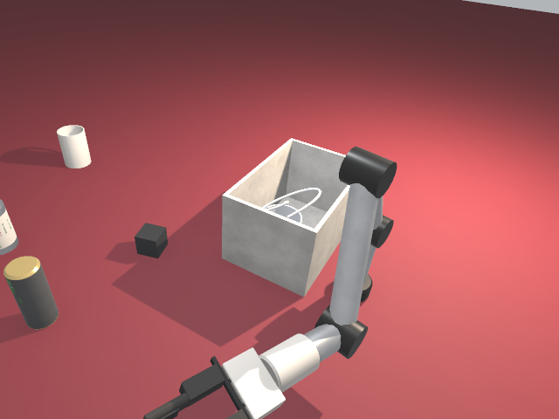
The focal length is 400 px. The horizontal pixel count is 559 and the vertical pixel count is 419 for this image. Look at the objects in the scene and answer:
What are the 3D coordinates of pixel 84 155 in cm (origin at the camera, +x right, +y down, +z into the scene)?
(-54.8, -15.1, 108.9)

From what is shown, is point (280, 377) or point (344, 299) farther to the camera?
point (344, 299)

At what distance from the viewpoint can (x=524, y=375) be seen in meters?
0.712

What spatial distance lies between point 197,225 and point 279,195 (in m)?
0.228

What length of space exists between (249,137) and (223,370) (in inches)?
36.97

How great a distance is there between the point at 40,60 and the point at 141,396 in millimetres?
1749

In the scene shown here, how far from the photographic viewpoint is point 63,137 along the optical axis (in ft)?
3.397

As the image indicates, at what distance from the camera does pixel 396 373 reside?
27.14 inches

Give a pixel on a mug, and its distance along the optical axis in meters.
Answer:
(74, 146), 1.055 meters

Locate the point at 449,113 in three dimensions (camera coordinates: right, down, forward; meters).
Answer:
(0.693, -0.392, 1.662)

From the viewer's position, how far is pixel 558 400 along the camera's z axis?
0.682 m

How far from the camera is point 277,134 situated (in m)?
1.373

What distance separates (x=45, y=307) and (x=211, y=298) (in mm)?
290

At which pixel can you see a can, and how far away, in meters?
(31,291), 0.626 meters

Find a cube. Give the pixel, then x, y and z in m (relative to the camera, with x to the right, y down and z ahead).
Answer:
(151,240), at (-0.268, 0.065, 0.819)

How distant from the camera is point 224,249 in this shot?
84.8cm

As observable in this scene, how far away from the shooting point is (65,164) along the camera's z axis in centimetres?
109.6

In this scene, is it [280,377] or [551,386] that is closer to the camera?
[280,377]

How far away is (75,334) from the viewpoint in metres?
0.681
